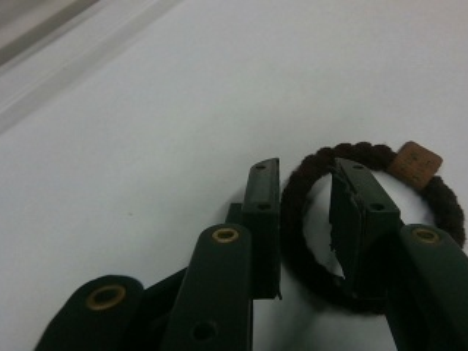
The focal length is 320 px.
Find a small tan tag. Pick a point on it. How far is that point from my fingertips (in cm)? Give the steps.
Where the fingertips would meet: at (303, 196), depth ~ 11.4 cm
Small tan tag: at (414, 163), depth ~ 11.3 cm
Ahead = object depth - fingertip depth = 11.3 - 11.4 = -0.1 cm
Right of the fingertips ~ 4.0 cm
Down from the fingertips ~ -1.2 cm
Straight-line distance = sqrt(ahead**2 + right**2 + down**2) = sqrt((-0.1)**2 + 4.0**2 + (-1.2)**2) = 4.2 cm
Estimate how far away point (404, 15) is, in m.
0.155
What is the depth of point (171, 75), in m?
0.143
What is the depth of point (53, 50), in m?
0.153
